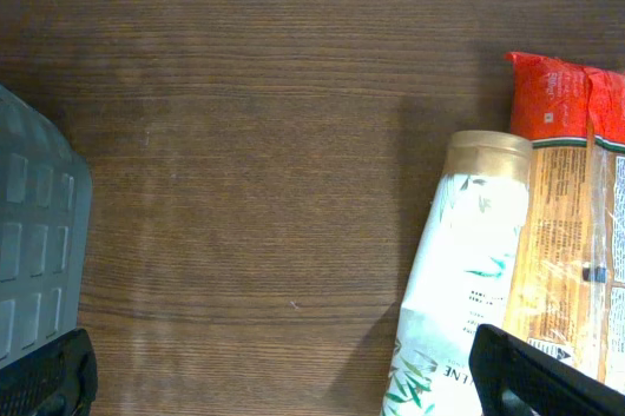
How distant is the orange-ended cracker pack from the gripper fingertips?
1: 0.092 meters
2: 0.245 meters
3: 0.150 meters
2: 0.245 meters

